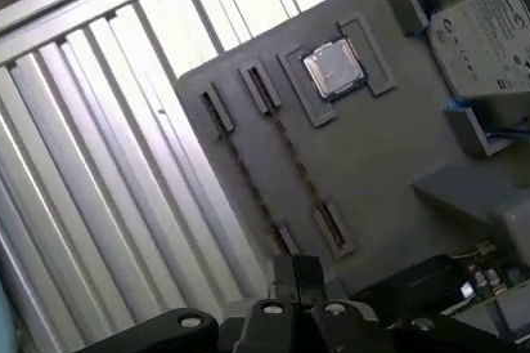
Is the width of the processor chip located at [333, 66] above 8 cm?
No
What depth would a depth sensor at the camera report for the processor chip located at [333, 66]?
About 34.8 cm
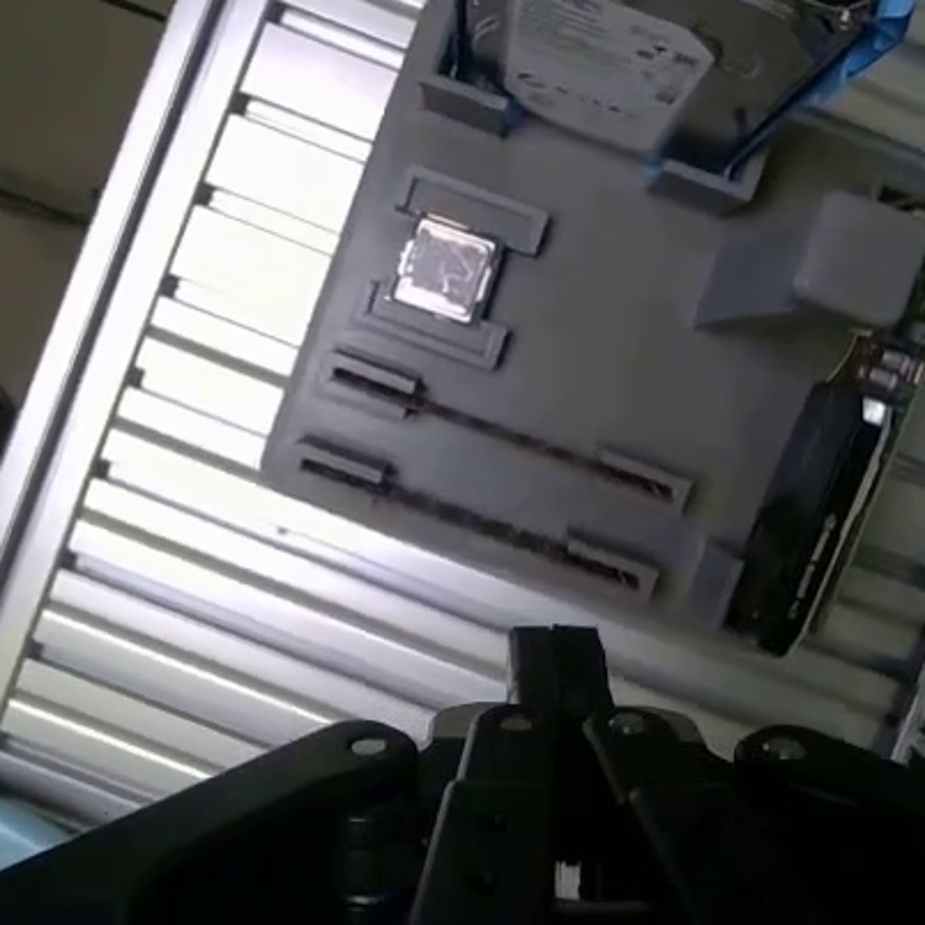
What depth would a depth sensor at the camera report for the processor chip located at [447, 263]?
About 34.8 cm
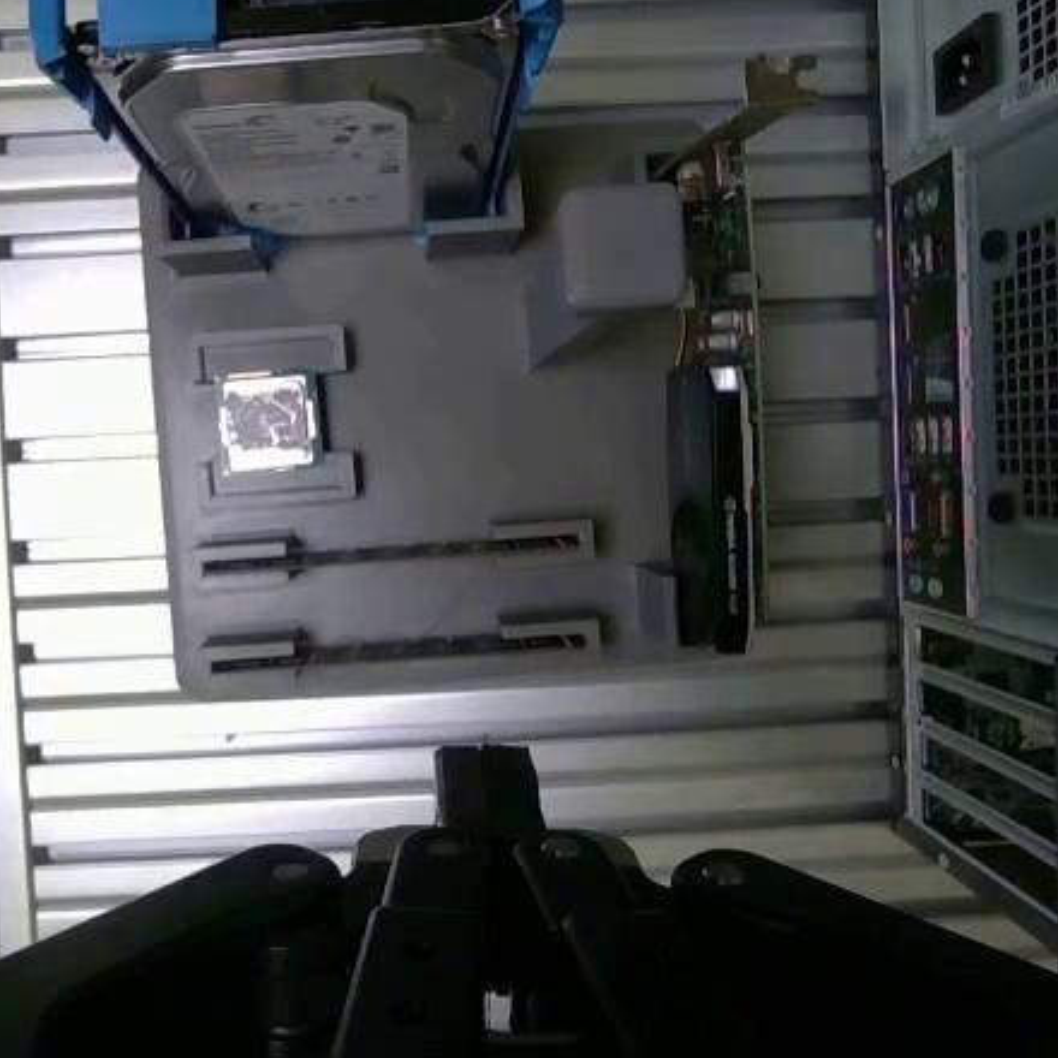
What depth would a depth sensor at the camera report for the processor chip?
About 34.8 cm
